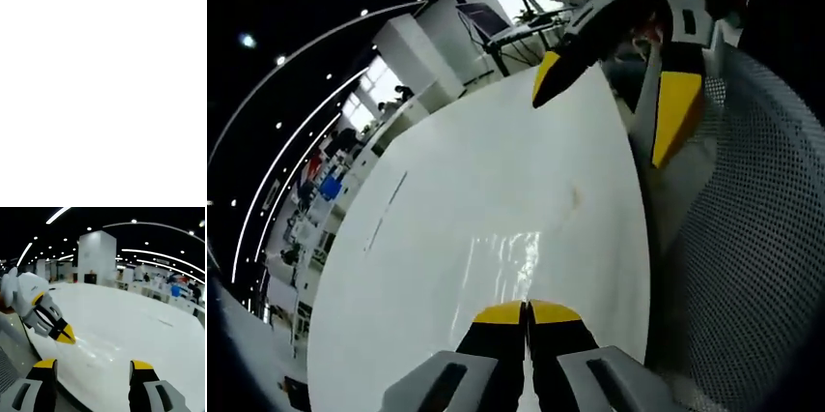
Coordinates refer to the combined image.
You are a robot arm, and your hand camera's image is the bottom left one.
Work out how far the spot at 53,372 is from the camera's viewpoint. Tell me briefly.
Somewhere near 2.7 inches.
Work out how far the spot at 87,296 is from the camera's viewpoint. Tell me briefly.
Somewhere near 33.1 inches.
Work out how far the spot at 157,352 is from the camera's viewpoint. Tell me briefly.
Somewhere near 11.1 inches.
